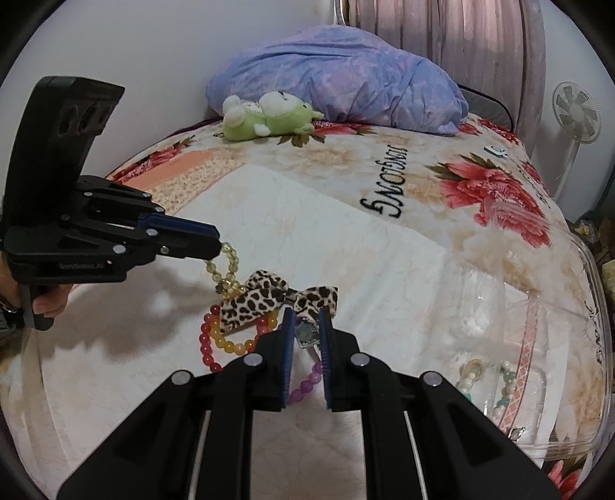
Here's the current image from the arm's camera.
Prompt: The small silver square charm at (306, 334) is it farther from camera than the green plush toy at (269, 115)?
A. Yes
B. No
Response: B

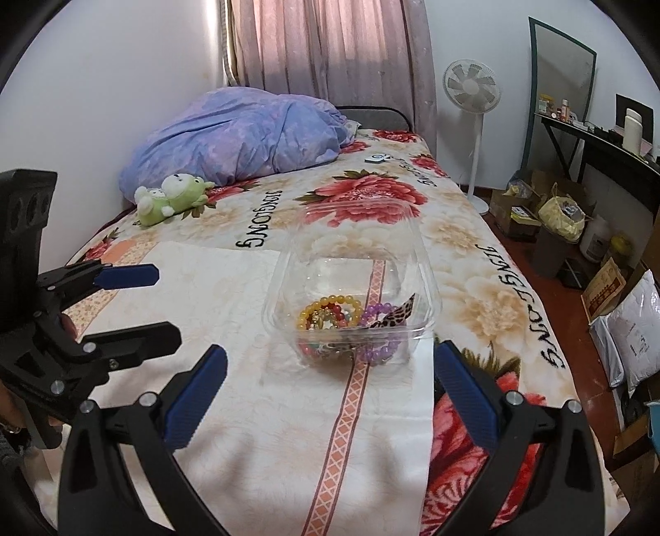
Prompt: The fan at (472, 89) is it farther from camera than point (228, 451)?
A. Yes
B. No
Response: A

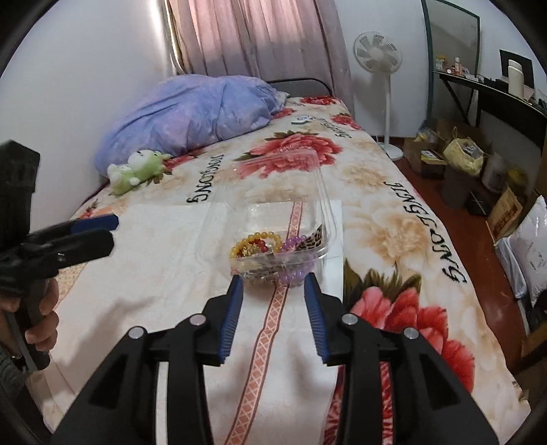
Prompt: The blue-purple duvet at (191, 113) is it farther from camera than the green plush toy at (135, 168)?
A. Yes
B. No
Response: A

